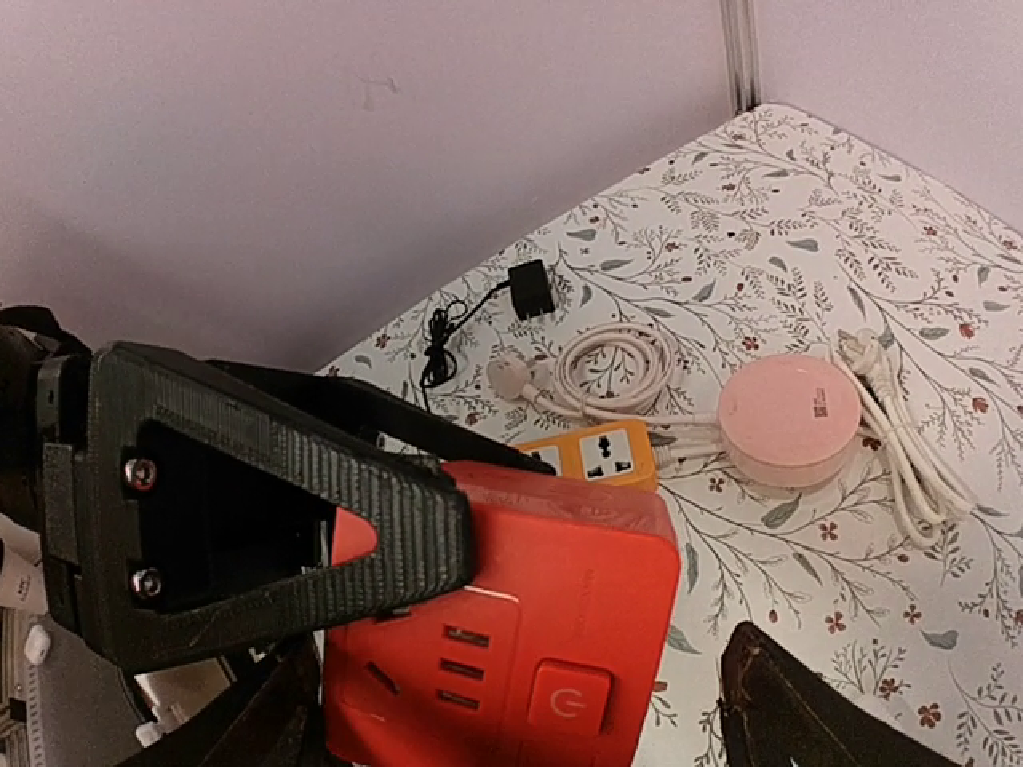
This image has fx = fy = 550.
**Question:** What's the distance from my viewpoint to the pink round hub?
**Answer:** Approximately 326 mm

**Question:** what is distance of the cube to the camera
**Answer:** Approximately 80 mm

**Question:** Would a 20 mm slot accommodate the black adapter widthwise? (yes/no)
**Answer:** No

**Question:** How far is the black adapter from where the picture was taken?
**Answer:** Approximately 493 mm

